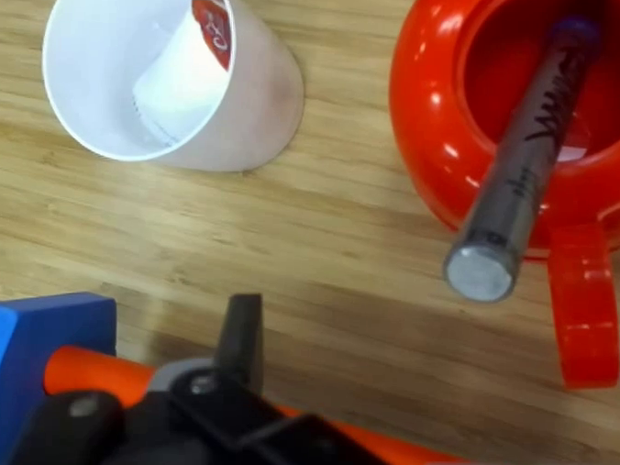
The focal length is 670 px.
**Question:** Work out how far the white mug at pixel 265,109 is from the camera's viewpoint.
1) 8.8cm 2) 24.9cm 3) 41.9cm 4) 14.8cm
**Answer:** 2)

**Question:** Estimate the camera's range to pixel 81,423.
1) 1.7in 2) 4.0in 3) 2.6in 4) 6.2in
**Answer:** 2)

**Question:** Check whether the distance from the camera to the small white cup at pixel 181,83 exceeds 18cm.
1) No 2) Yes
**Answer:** 2)

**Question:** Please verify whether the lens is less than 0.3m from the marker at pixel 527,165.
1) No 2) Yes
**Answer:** 2)

